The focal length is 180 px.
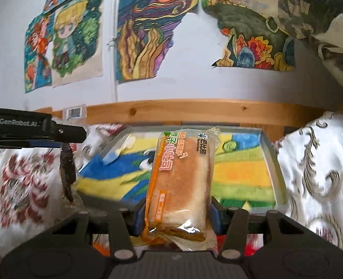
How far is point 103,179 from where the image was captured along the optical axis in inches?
13.80

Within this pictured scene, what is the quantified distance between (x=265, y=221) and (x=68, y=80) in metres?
0.711

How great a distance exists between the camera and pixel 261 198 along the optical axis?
247 millimetres

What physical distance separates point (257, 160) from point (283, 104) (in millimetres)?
164

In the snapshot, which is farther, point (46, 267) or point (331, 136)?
point (331, 136)

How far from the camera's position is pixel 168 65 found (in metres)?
0.489

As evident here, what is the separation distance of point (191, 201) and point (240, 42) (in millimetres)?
468

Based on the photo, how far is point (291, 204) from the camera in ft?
0.690

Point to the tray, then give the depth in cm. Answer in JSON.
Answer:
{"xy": [270, 163], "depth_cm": 30.4}

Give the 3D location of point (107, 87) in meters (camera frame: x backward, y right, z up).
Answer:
(-0.550, -0.207, 0.172)

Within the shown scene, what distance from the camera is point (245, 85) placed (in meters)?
0.450

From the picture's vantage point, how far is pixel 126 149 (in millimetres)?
444

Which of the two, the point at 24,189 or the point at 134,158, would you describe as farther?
the point at 134,158

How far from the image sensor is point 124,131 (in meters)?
0.476

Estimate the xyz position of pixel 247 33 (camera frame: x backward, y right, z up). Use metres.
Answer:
(-0.407, 0.202, 0.295)

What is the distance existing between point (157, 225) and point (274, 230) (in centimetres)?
7.2

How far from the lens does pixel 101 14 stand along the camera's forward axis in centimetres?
48.0

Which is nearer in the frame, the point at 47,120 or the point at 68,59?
the point at 47,120

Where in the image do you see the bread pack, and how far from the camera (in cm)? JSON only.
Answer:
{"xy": [180, 178], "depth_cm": 12.8}
